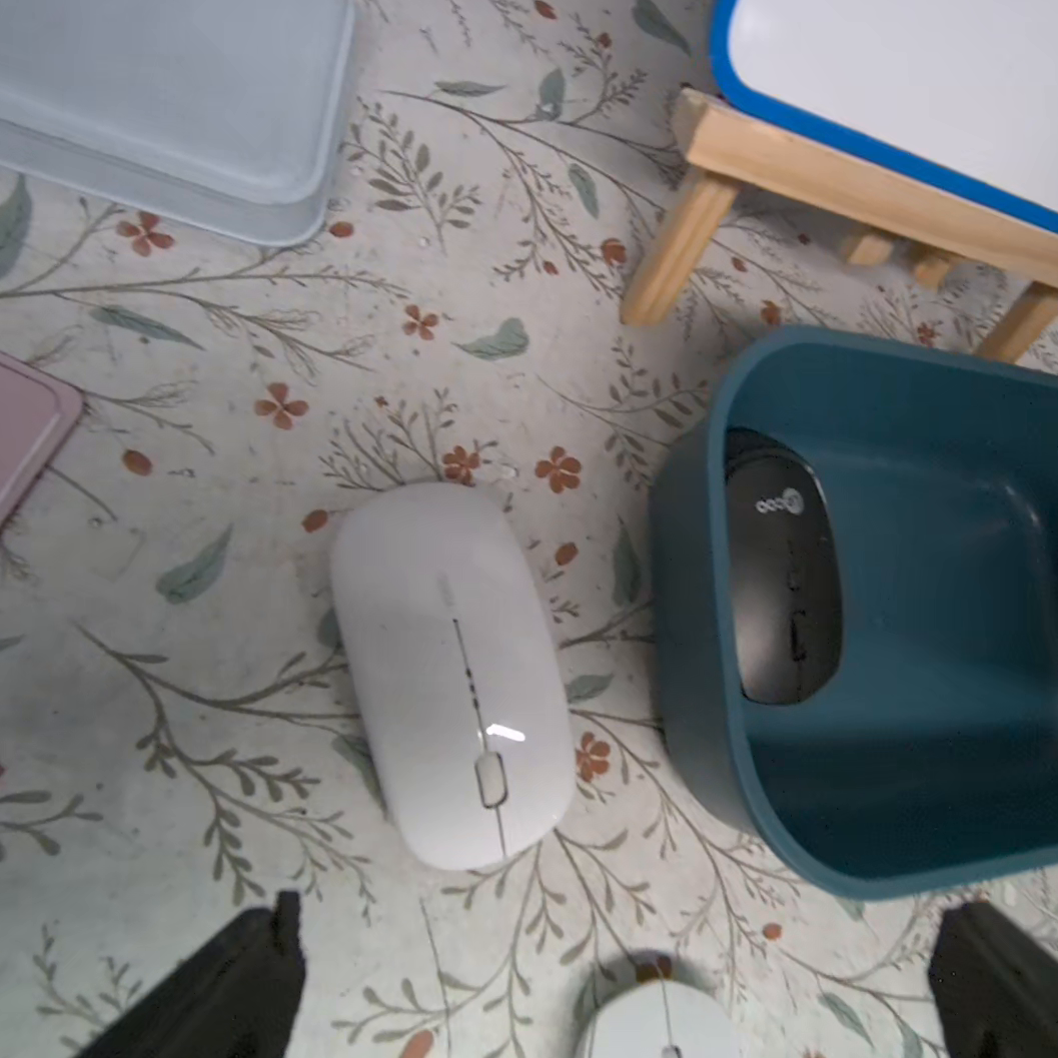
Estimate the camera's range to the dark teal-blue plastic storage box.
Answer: 30.8 cm
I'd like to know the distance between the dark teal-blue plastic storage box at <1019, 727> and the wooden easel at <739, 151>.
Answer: 26.2 cm
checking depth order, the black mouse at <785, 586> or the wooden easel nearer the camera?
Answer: The wooden easel
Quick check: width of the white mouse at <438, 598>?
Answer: 5.6 cm
